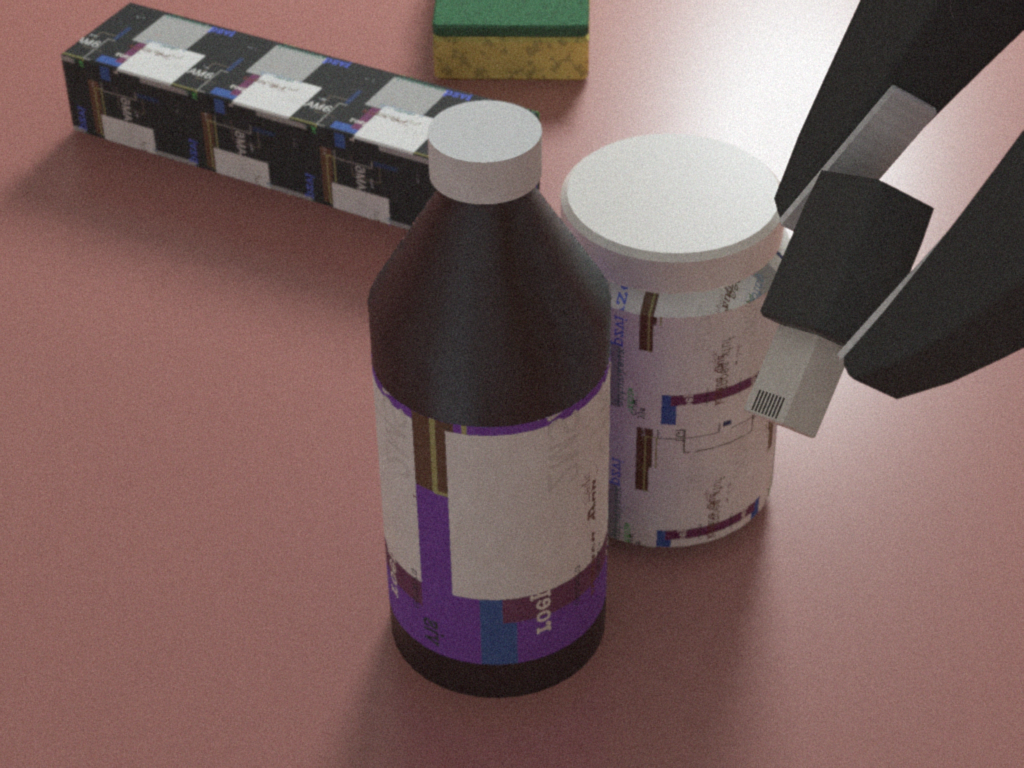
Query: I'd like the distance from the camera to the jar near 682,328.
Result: Approx. 24.8 inches.
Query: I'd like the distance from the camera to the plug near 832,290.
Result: Approx. 12.7 inches.
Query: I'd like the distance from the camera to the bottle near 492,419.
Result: Approx. 22.6 inches.
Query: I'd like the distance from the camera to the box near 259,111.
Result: Approx. 33.0 inches.
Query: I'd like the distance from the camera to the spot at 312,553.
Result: Approx. 27.4 inches.
